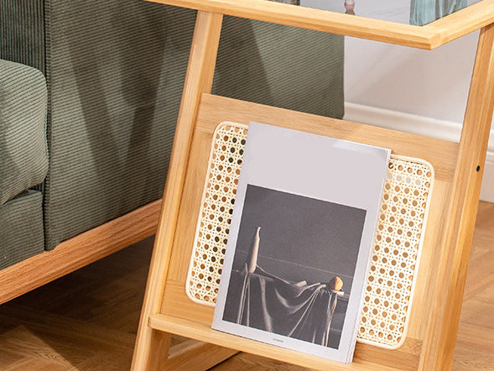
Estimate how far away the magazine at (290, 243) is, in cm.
320.9
